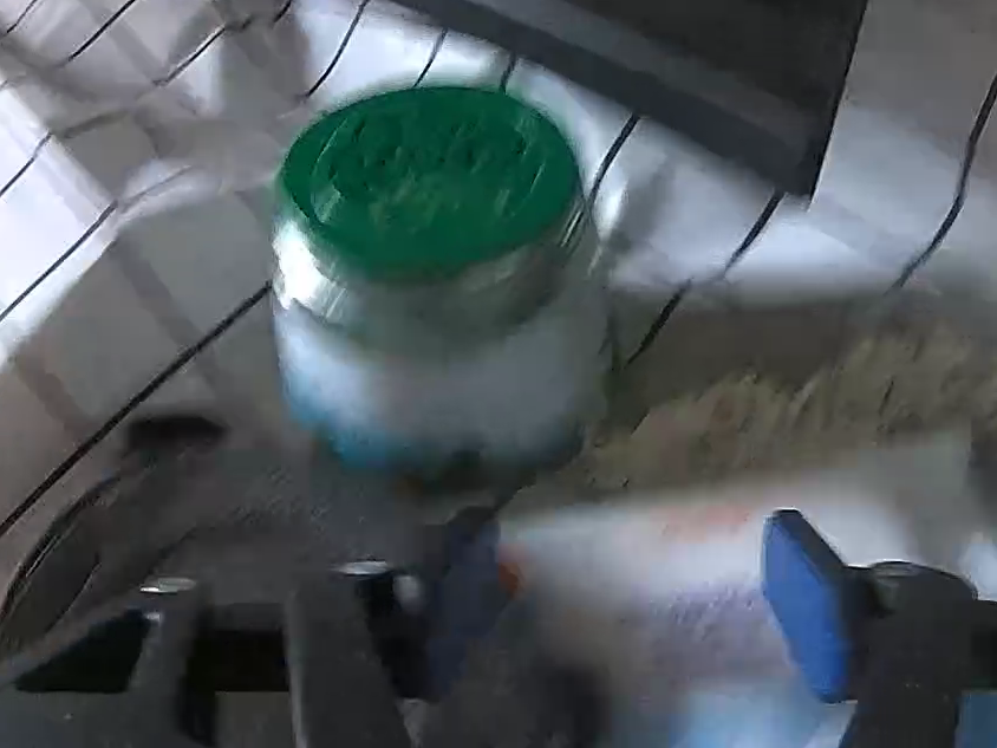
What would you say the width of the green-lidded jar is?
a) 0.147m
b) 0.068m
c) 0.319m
b) 0.068m
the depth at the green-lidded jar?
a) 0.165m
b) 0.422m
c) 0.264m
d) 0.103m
a) 0.165m
